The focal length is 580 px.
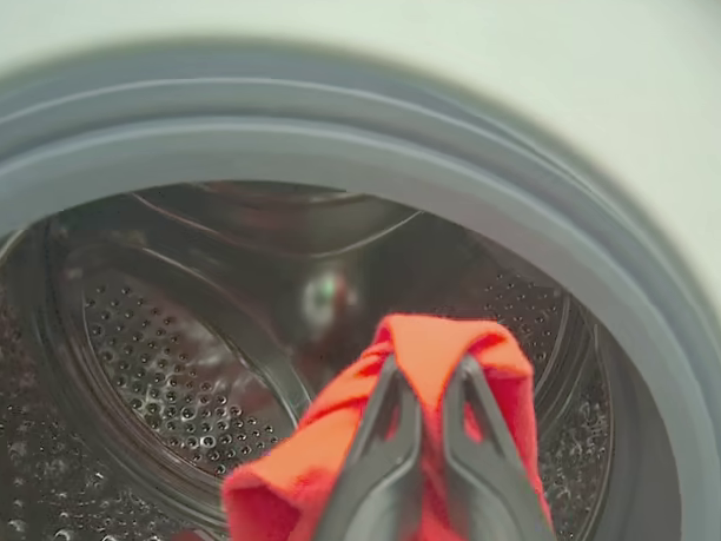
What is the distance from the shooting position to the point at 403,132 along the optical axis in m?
0.12

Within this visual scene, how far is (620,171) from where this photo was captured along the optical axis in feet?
0.41

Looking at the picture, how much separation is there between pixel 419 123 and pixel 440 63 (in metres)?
0.01

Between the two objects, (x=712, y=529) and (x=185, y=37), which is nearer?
(x=185, y=37)

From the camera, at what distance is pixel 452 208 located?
0.416 ft

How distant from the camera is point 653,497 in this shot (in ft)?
0.51

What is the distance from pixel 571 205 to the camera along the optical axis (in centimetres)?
12.2

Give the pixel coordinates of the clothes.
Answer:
(435, 348)

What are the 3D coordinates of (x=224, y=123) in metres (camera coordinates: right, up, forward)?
(-0.026, 0.029, 0.117)

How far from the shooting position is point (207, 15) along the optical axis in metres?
0.11

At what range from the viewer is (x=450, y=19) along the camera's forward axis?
0.12 meters

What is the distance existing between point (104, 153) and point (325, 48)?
0.05m

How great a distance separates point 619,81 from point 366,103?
2.20 inches

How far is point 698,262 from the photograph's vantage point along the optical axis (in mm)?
133

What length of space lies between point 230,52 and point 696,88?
3.97 inches

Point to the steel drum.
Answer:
[139,361]

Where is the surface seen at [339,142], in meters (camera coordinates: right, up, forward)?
(-0.004, 0.026, 0.116)
